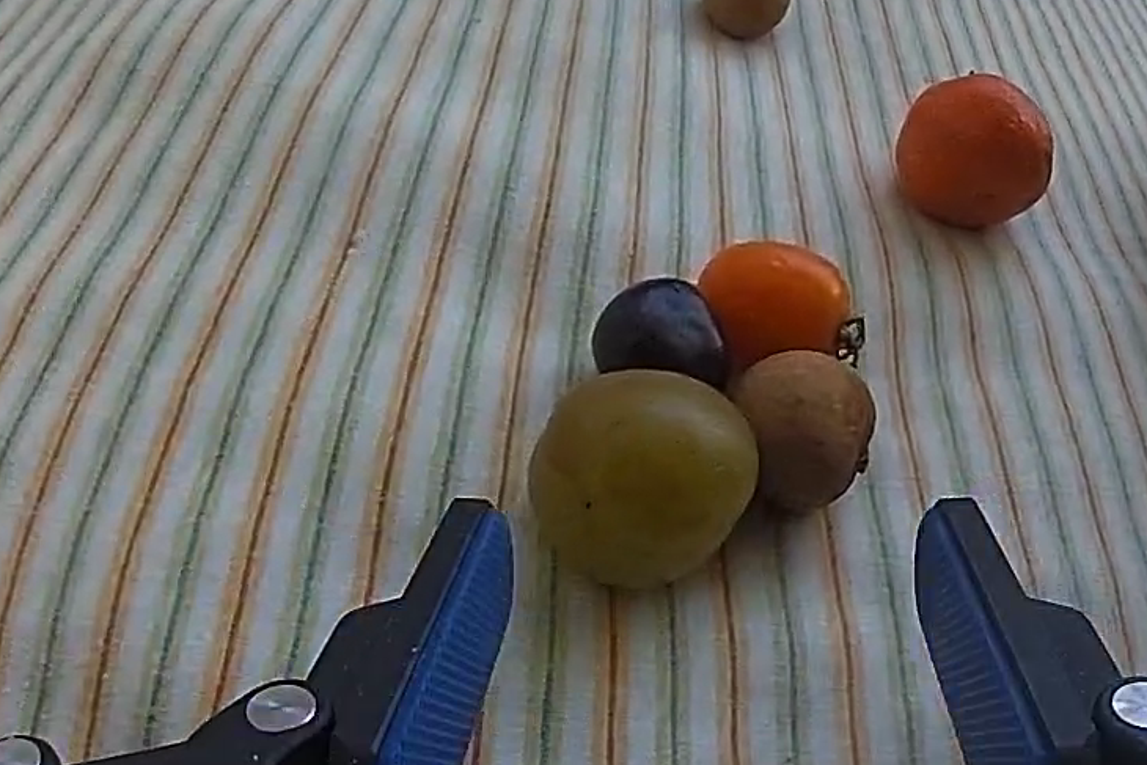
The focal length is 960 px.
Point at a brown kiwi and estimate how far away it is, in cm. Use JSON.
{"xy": [808, 409], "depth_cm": 14.7}
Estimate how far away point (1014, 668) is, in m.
0.080
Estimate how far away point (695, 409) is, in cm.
13.4
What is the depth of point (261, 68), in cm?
19.0
